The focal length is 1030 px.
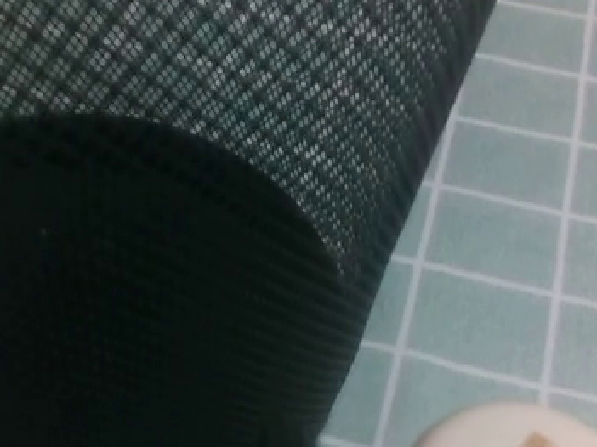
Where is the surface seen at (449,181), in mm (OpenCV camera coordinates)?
(58, -16, 408)

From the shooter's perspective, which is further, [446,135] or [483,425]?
[446,135]

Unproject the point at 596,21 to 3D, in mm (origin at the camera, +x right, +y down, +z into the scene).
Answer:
(130, -88, 478)

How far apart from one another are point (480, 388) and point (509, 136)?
0.402 feet

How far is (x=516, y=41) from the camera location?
1.528 ft

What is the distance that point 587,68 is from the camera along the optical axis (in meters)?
0.457

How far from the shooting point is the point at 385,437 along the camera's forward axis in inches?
13.00

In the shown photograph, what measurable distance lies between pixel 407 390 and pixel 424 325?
0.028 m

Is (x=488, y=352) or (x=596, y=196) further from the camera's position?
(x=596, y=196)

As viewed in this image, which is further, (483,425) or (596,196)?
(596,196)

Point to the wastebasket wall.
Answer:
[73,223]

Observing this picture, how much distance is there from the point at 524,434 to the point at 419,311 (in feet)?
0.745

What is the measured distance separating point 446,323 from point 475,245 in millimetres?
39

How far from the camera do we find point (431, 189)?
1.325 feet

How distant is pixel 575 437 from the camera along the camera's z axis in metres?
0.139

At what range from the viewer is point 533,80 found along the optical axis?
1.475 ft

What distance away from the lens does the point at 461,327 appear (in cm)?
36.2

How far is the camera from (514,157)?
1.375ft
